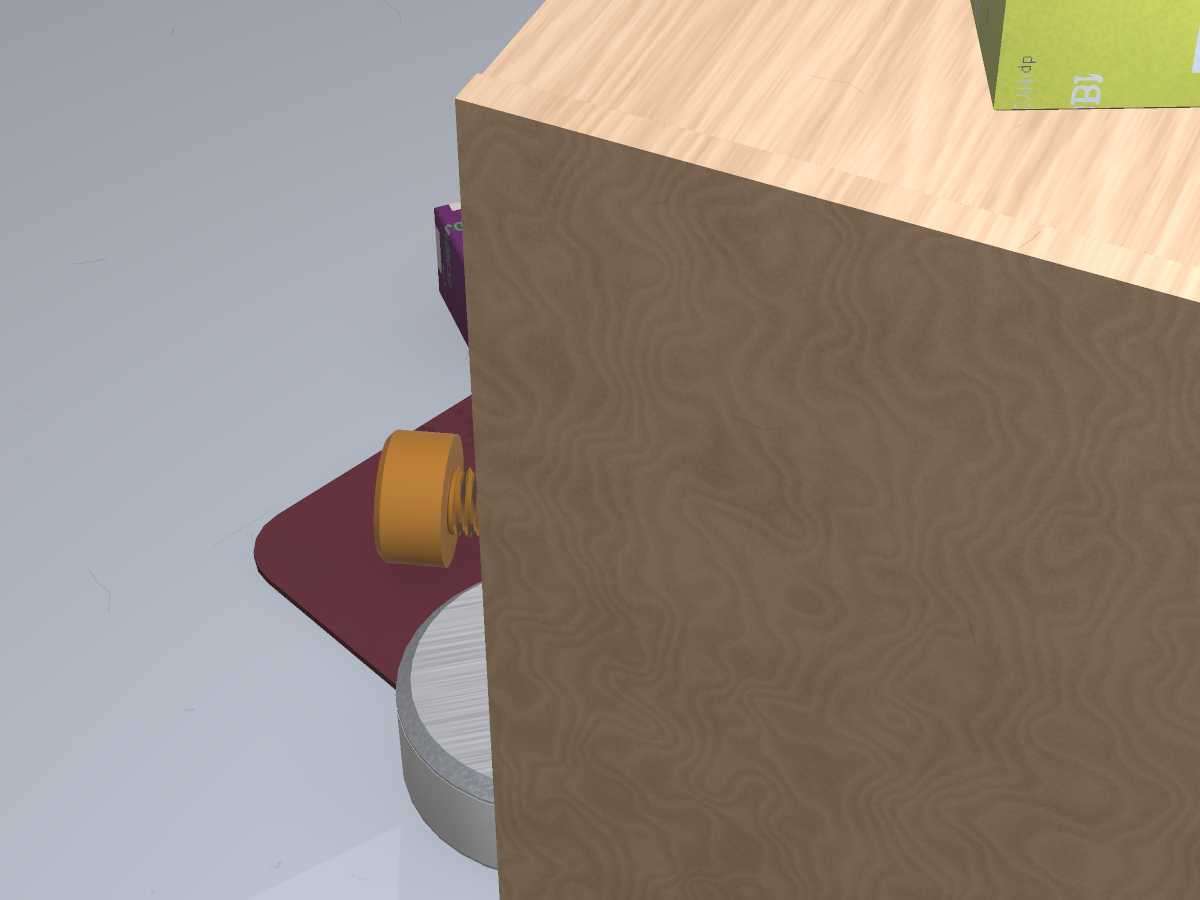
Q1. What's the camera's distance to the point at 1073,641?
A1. 41.1 centimetres.

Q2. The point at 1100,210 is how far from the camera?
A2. 37.4 centimetres.

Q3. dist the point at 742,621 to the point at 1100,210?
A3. 10.5 centimetres.

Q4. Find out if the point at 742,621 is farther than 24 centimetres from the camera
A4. Yep.

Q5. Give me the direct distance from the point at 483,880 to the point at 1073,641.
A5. 28.6 centimetres.

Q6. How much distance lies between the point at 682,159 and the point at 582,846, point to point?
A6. 17.2 centimetres.

